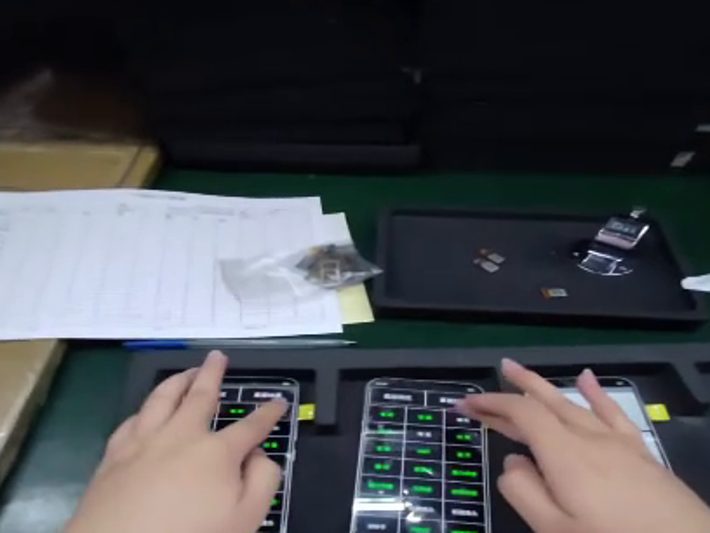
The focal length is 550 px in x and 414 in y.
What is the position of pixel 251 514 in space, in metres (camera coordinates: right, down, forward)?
(-0.045, 0.141, 0.218)

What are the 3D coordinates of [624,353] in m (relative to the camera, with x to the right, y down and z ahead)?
(0.183, 0.079, 0.372)

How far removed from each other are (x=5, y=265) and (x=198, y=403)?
0.871ft

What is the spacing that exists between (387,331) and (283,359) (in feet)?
0.310

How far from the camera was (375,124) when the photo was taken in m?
0.573

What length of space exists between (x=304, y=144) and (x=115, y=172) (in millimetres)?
181

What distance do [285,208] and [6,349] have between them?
0.903ft

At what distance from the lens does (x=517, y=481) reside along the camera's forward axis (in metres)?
0.235

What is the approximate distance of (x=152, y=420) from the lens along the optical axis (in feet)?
0.827

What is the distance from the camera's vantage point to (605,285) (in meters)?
0.441

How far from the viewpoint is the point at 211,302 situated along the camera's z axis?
0.422 meters

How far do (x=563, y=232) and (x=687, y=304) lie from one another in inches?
5.04

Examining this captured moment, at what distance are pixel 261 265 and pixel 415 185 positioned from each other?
0.201 m

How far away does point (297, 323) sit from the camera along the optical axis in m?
0.412

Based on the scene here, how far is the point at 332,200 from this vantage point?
1.793 ft

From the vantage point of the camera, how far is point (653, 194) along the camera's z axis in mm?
556

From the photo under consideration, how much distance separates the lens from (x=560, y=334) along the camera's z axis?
0.415m

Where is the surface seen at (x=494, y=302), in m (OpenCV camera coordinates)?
(0.106, 0.038, 0.426)
